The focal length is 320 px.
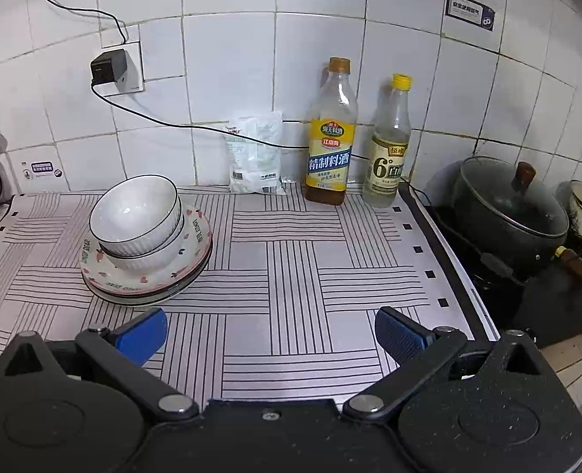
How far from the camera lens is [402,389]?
0.205 ft

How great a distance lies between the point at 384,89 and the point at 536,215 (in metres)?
0.36

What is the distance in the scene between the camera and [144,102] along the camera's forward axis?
503 mm

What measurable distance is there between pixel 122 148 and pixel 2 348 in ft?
1.40

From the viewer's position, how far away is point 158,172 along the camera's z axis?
600mm

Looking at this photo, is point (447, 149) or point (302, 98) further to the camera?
point (447, 149)

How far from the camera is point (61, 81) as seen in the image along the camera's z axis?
0.44 m

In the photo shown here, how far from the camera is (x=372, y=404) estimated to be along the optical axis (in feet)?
0.19

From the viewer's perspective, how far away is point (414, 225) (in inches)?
22.29

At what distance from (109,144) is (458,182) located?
0.68 m

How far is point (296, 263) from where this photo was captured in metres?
0.48

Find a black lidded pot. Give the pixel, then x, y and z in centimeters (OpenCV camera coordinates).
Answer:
[509, 210], at (36.8, -4.3, 45.3)

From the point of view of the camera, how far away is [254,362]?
0.35m

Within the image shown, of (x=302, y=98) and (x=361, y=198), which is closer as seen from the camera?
(x=302, y=98)

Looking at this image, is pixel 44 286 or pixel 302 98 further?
pixel 302 98

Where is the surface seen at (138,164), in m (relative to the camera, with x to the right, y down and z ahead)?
(-0.299, -0.144, 0.581)

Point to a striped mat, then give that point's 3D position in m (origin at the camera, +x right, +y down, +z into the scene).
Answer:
(297,258), at (0.009, 0.033, 0.484)

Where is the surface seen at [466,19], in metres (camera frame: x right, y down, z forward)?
(0.338, -0.404, 0.440)

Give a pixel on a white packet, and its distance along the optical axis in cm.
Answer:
[256, 154], 54.4 cm

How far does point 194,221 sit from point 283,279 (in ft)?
0.53
